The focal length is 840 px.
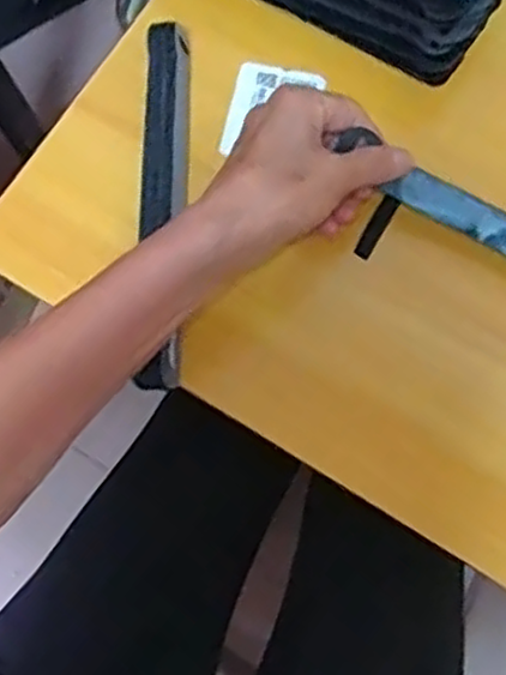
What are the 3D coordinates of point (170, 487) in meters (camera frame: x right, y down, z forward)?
(-0.051, 0.093, 0.541)

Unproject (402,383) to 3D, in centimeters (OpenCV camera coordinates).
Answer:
(7.6, 2.3, 43.4)

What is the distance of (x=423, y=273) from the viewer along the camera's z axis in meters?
0.440

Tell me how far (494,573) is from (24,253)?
29.8 centimetres

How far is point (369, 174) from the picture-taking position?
401mm

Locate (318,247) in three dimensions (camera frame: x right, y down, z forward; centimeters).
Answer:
(3.4, -4.7, 44.1)

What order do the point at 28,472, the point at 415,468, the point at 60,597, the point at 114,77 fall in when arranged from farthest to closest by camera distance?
the point at 60,597, the point at 114,77, the point at 415,468, the point at 28,472

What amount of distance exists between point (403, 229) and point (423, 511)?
0.143 meters

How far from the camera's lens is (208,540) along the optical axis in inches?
21.58

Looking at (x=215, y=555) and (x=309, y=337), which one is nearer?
(x=309, y=337)

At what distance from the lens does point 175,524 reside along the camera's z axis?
54.3 cm

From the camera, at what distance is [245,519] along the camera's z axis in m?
0.552

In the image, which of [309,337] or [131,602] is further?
[131,602]

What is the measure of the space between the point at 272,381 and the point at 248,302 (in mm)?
43

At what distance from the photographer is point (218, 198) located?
359 millimetres

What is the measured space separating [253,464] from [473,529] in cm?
17.5

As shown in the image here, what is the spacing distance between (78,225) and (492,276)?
235mm

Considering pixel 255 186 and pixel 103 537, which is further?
pixel 103 537

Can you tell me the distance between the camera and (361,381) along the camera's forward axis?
0.438 m

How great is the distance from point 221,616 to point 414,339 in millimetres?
234

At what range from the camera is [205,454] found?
0.543 metres

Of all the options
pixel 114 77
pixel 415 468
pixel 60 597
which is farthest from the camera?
pixel 60 597

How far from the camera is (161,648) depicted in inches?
21.31
